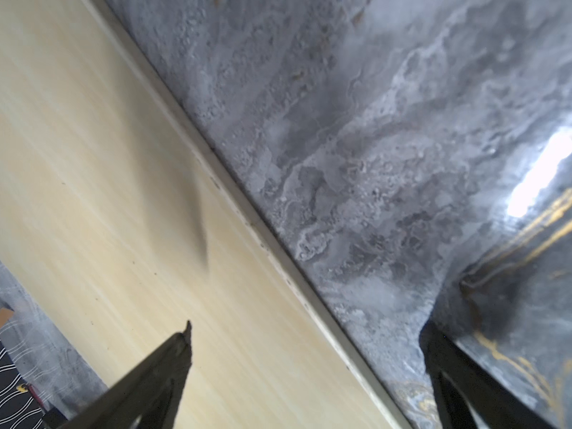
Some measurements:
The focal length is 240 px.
the board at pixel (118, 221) distance along gripper axis	63 mm
the board lateral displacement from the fingertips	left by 116 mm
the board vertical offset from gripper line, tool frame	up by 18 mm
